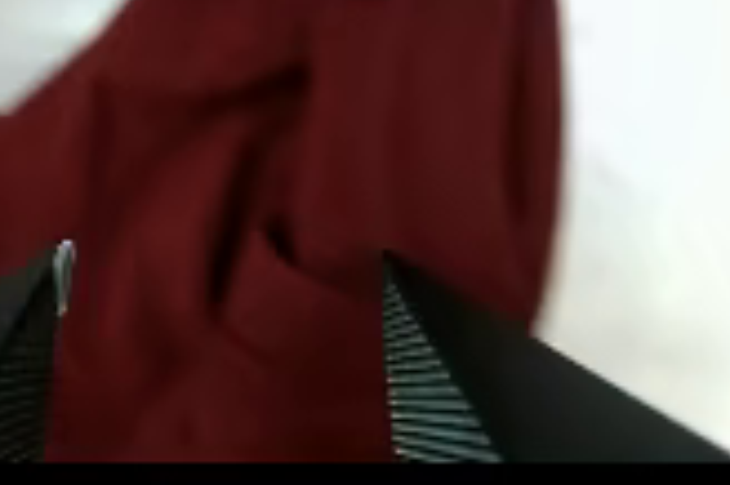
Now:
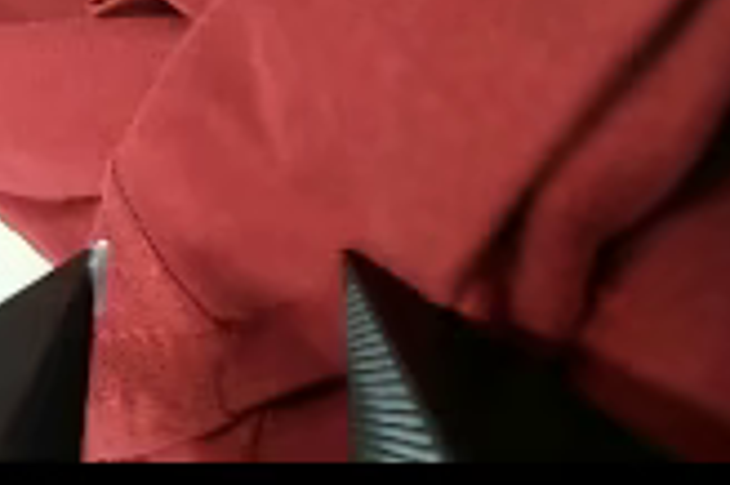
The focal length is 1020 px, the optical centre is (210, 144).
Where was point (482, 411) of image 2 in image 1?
on the gripper
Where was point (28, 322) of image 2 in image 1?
on the gripper
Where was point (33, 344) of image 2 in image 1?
on the gripper
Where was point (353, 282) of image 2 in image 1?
on the gripper
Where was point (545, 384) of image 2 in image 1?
on the gripper
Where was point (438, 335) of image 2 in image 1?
on the gripper
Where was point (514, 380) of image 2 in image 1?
on the gripper
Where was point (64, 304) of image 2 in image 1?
on the gripper
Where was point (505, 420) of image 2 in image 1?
on the gripper
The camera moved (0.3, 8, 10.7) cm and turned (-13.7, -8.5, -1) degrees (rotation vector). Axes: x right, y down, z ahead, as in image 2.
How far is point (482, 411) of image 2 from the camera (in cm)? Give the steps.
In image 1: it moves with the camera, so can't triangulate
Depth by eye ≈ 13.2 cm
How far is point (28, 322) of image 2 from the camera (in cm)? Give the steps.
In image 1: it moves with the camera, so can't triangulate
Depth by eye ≈ 16.0 cm
